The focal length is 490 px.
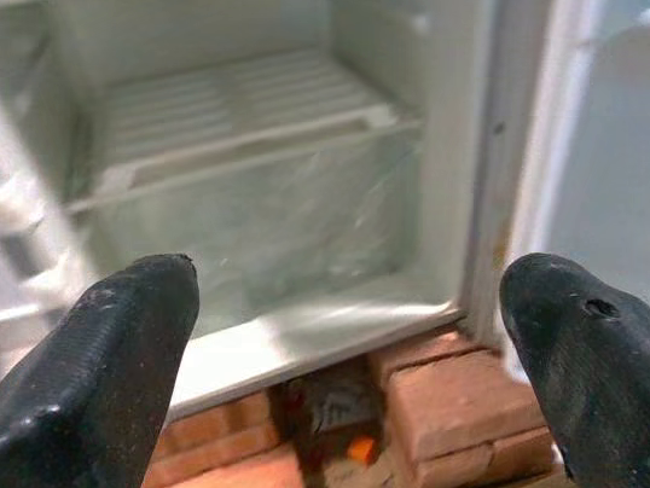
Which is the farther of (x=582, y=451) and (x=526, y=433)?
(x=526, y=433)

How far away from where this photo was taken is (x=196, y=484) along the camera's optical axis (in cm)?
64.7

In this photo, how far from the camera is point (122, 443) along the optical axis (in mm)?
67

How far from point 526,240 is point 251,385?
13.72 inches

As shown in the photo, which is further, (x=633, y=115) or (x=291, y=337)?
(x=291, y=337)

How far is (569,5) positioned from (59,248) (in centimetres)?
41.6

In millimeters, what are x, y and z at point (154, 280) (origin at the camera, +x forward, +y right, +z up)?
(81, -28, -6)

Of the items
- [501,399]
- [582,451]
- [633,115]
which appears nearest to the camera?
[582,451]

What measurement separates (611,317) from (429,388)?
0.561 m

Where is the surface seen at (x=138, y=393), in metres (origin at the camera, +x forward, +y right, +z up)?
(0.070, -0.027, -0.021)

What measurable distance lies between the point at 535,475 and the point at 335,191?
45.7 centimetres

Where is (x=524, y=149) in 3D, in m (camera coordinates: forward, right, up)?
(0.431, 0.173, 0.082)

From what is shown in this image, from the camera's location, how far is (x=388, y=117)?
1.727 feet

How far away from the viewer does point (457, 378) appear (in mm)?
605

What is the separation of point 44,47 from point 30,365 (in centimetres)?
57.2

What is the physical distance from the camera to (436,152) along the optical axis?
54.7 cm

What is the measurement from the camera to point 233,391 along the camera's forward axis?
1.884ft

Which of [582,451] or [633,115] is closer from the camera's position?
[582,451]

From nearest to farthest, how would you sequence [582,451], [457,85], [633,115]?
[582,451]
[633,115]
[457,85]

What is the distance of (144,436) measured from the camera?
7.4 cm

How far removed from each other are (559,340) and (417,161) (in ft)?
1.694

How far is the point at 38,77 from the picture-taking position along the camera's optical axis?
0.478 m

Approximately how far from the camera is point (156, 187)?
0.478m
